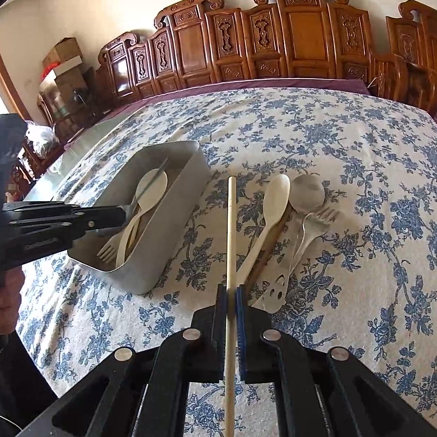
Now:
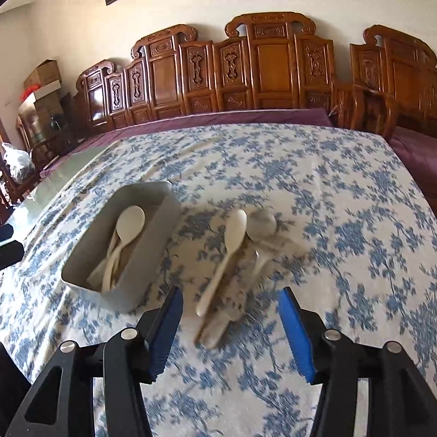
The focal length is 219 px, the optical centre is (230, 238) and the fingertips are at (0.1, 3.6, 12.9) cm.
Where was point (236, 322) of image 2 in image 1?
[273, 315]
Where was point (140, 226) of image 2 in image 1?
[162, 192]
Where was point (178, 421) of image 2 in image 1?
[191, 430]
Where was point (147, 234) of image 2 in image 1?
[167, 198]
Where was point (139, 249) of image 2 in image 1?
[157, 217]
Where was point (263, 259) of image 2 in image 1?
[309, 235]
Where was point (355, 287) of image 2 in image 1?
[413, 278]
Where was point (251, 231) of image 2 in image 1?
[295, 199]
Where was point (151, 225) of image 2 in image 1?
[172, 188]
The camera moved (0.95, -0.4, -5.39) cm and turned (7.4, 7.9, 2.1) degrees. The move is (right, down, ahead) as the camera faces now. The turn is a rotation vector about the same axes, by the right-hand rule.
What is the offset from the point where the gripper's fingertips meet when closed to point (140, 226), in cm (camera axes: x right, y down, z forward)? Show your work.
Same point in image 1: (162, 192)
Lens distortion: too large to triangulate
Depth ≈ 32.7 cm
Right of the camera ≈ -14.2 cm
Down from the camera ≈ -1.9 cm
From the fingertips = (right, down, depth) − fingertips = (-14.2, -1.9, 32.7) − (0.1, 3.6, 12.9) = (-14.3, -5.5, 19.8) cm
Would the fingertips close on that exact spot? no
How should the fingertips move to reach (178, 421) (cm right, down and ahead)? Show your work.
Same point in image 1: (191, 430)
Lens distortion: too large to triangulate
Depth ≈ 15.6 cm
Right of the camera ≈ -5.2 cm
Down from the camera ≈ 18.1 cm
From the fingertips = (right, down, depth) − fingertips = (-5.2, 18.1, 15.6) − (0.1, 3.6, 12.9) = (-5.3, 14.5, 2.7) cm
Would the fingertips close on that exact spot? no
